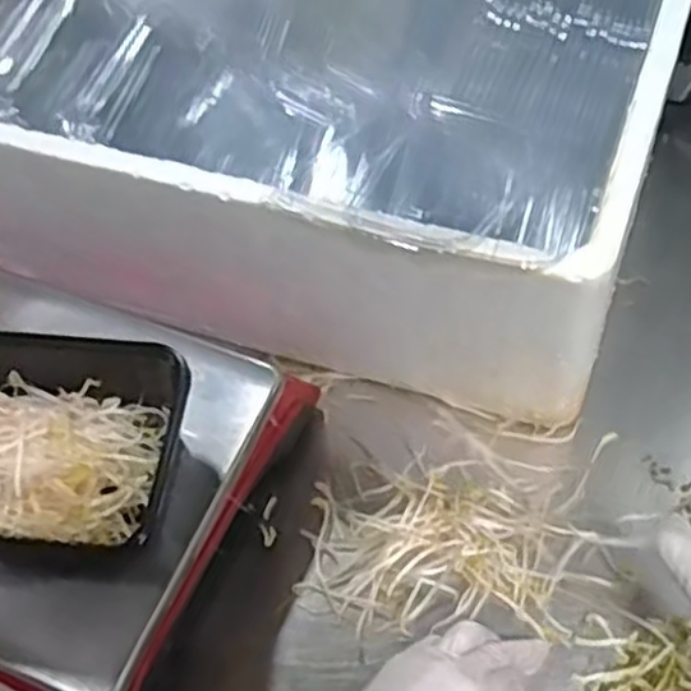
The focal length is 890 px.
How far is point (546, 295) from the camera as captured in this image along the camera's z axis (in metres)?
0.479

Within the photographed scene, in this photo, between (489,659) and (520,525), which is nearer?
(489,659)

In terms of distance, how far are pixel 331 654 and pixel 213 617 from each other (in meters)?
0.095

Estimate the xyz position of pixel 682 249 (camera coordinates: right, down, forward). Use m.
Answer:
(0.267, -0.075, 0.690)

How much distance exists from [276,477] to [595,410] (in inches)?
9.22

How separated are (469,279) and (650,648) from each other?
0.265m

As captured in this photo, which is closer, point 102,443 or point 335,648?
point 102,443

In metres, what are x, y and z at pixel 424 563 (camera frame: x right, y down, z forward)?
(0.053, 0.146, 0.585)

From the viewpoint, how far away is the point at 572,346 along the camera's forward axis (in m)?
0.522

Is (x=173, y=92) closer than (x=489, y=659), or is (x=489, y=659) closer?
(x=489, y=659)

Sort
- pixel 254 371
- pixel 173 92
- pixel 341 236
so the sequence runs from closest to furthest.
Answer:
pixel 341 236, pixel 254 371, pixel 173 92

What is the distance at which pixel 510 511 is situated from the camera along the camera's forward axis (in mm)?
589

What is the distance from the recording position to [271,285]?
587 mm

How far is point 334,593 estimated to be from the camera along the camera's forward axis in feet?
1.939

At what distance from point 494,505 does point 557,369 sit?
0.107 m

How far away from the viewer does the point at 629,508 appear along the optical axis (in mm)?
596

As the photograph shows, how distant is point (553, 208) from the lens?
1.898ft

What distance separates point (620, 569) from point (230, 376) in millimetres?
285

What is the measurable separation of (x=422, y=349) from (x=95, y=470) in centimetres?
22.3

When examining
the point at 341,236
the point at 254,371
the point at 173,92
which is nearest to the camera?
the point at 341,236

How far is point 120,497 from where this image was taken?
0.502m

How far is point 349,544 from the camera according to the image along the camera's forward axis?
0.608m

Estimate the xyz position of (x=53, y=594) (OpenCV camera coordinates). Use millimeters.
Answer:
(-165, 141, 510)
